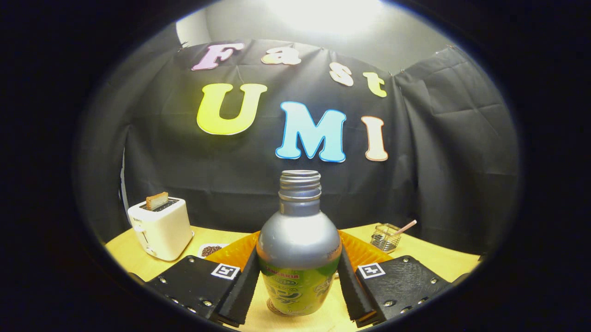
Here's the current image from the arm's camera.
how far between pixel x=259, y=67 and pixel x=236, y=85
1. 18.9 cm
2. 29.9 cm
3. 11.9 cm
1
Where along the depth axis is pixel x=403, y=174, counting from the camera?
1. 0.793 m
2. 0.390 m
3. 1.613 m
1
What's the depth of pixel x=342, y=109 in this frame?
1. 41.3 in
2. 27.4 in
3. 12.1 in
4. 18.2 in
2
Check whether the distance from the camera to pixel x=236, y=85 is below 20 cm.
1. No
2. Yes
1
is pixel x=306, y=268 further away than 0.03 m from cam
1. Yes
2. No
1
